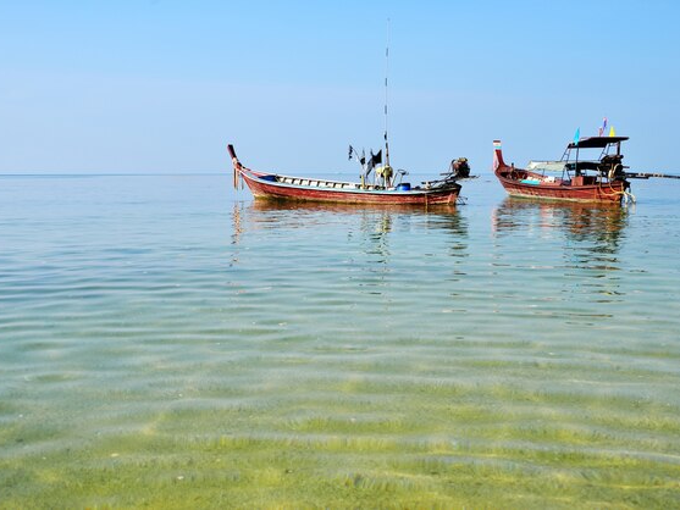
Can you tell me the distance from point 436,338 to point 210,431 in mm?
3613

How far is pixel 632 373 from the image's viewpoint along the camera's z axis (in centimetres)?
628

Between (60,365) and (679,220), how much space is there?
33.3 meters

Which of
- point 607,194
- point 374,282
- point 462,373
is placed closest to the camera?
point 462,373

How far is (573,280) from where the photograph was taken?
12.6m

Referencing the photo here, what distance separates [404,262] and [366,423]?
1055 cm

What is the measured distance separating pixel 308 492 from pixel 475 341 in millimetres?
4095

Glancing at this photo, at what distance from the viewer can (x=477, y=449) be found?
452 cm

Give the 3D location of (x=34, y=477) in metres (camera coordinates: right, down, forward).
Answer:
(-2.04, 1.49, 4.23)

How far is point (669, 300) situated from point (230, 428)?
816 cm

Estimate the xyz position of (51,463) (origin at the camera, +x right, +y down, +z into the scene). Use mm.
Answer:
(-2023, 1462, 4432)

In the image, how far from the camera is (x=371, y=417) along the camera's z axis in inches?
202

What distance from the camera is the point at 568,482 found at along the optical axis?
4.01 m

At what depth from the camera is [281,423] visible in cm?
506

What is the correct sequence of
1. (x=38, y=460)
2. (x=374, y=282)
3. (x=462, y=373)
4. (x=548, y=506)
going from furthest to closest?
(x=374, y=282), (x=462, y=373), (x=38, y=460), (x=548, y=506)

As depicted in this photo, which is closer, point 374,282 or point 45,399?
point 45,399

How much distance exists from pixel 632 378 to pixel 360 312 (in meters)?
4.13

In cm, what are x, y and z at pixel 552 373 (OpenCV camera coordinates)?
(213, 120, 627)

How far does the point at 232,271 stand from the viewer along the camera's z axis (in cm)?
1394

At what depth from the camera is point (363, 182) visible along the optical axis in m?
43.3

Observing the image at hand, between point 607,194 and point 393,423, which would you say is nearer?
point 393,423

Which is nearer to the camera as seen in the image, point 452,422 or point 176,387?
point 452,422

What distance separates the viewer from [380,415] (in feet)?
17.0
